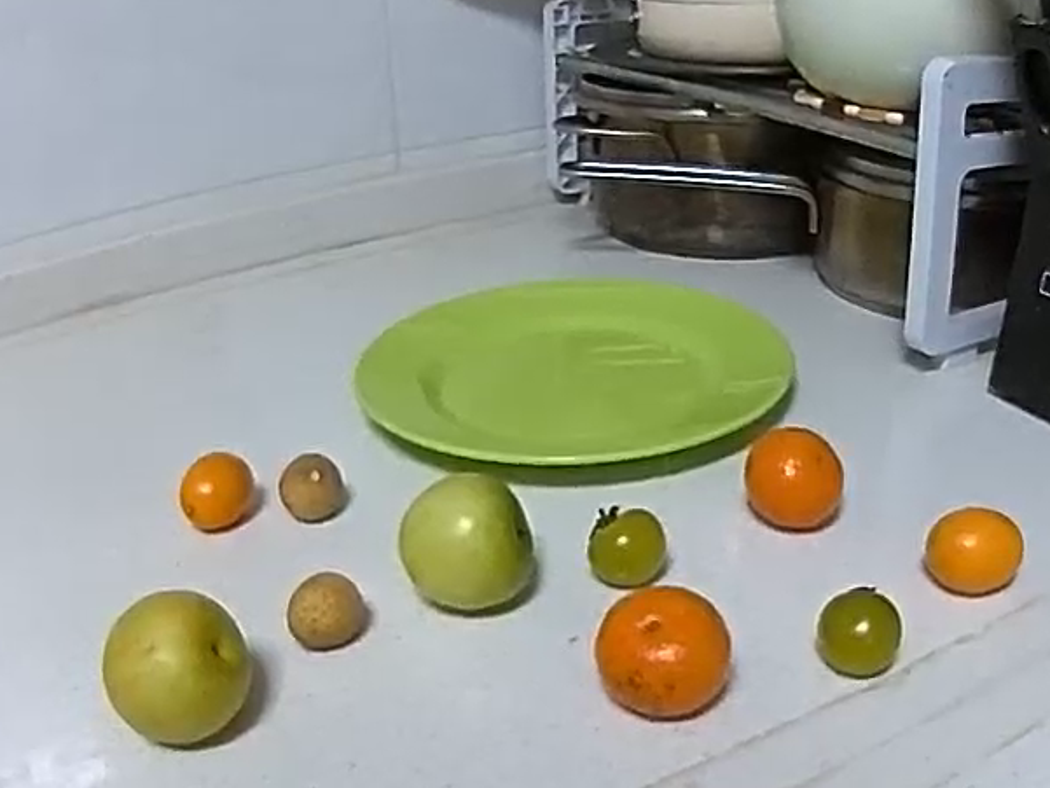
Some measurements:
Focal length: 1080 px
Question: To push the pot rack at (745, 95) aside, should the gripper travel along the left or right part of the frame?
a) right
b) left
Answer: a)

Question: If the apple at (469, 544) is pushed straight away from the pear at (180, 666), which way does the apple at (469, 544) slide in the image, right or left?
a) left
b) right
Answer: b)

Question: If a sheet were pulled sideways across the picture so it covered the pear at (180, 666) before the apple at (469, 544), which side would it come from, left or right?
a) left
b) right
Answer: a)

